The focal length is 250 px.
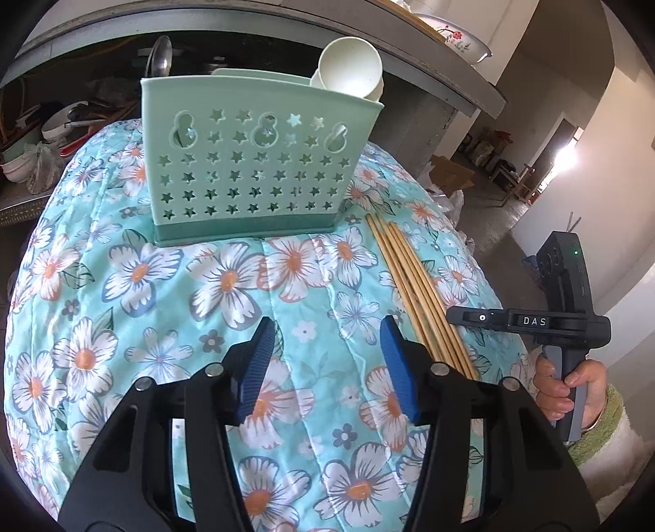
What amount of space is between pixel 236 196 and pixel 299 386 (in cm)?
15.5

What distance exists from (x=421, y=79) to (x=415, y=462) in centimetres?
60.2

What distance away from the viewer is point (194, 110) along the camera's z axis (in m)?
0.124

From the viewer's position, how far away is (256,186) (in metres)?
0.195

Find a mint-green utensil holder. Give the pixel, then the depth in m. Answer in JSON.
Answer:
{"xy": [245, 163], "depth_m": 0.174}

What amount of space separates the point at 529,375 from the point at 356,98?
0.377 m

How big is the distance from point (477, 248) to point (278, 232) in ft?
5.830

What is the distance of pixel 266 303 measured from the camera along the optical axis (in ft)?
0.624

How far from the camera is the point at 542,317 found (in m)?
0.151

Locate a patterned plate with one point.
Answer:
[455,37]

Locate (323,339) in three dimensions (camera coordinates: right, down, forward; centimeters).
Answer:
(-0.4, 6.1, 18.7)

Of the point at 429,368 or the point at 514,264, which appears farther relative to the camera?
the point at 514,264

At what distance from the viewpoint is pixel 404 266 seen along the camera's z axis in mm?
267

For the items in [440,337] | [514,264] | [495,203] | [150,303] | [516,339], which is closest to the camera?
[150,303]

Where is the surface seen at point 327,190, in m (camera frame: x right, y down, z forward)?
(-0.002, -0.066, 0.231)

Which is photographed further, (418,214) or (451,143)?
(451,143)

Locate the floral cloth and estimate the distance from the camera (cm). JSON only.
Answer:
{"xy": [163, 327], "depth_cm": 14.5}

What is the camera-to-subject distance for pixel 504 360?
0.751ft

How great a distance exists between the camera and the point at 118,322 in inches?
5.07

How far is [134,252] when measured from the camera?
0.167 meters

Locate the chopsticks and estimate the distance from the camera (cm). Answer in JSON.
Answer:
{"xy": [414, 286], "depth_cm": 25.4}
